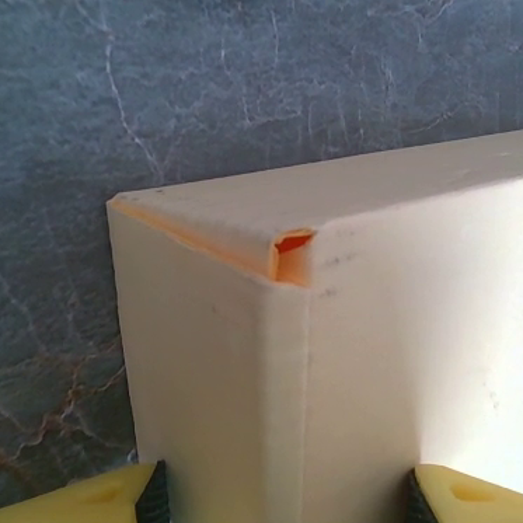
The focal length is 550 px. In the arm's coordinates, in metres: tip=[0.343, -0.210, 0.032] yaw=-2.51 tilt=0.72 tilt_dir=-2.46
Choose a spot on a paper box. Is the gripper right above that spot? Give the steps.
Paper box: pixel (463, 314)
Going straight down, the gripper lands at: (280, 491)
Gap right in the picture: about 0.026 m
Gap up in the picture: about 0.031 m
Picture right, in the arm's axes = (cos(yaw), sin(yaw)) = (cos(-2.51), sin(-2.51)) = (-0.807, -0.590)
Picture up, in the arm's axes = (-sin(yaw), cos(yaw)) = (0.590, -0.807)
Move = gap right * picture right + gap up * picture up = 0.026 * (-0.807, -0.590) + 0.031 * (0.590, -0.807) = (-0.003, -0.040) m
Target = tip + move = (0.343, -0.210) + (-0.003, -0.040) = (0.340, -0.250) m
Length of the move = sqrt((-0.003)^2 + (-0.040)^2) = 0.040 m
Lined up (within 0.02 m)? 0.040 >= 0.02, so no
